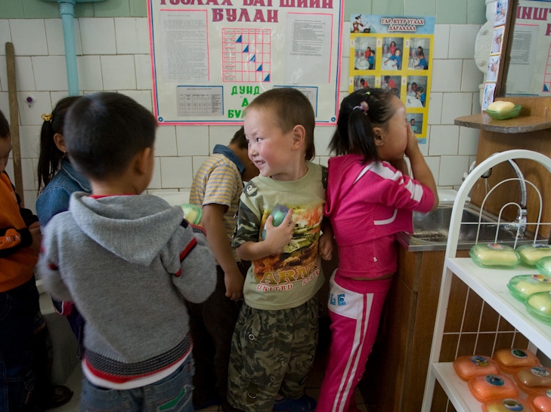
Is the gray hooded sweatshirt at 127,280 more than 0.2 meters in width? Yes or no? Yes
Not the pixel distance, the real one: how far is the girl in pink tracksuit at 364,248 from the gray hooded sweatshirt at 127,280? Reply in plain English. That's roughly 0.66 meters.
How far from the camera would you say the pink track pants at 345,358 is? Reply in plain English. It's about 1.62 meters away.
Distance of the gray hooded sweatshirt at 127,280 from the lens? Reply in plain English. Estimated at 1.19 meters.
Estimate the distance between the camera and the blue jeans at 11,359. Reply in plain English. 1.60 meters.
